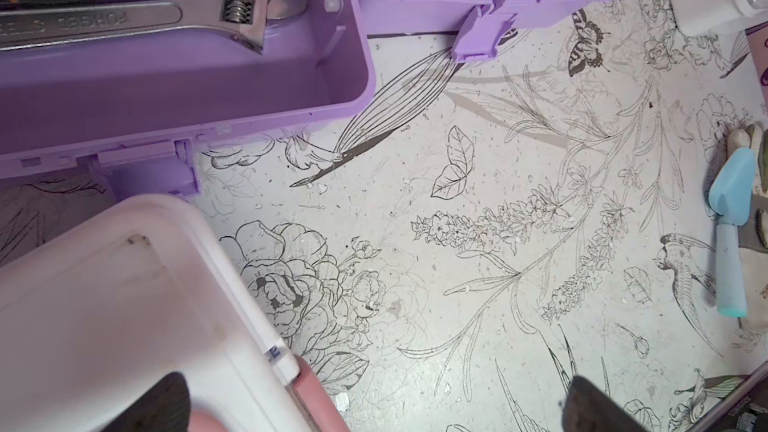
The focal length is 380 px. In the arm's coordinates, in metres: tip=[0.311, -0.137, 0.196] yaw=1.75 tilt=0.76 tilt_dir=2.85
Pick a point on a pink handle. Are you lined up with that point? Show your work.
Pink handle: pixel (311, 392)
Going straight down, the gripper lands at: (272, 310)
Gap right in the image ~ 0.008 m
Gap up in the image ~ -0.028 m
Image right, in the arm's axes = (cos(yaw), sin(yaw)) = (cos(1.75), sin(1.75)) = (-0.178, 0.984)
Image up, in the arm's axes = (-sin(yaw), cos(yaw)) = (-0.984, -0.178)
Move = gap right * image right + gap up * image up = 0.008 * (-0.178, 0.984) + (-0.028) * (-0.984, -0.178) = (0.026, 0.013) m
Target = tip + move = (0.311, -0.137) + (0.026, 0.013) = (0.337, -0.124) m
Distance to move = sqrt(0.026**2 + 0.013**2) = 0.029 m
Lined up (within 0.02 m)? 0.029 >= 0.02, so no
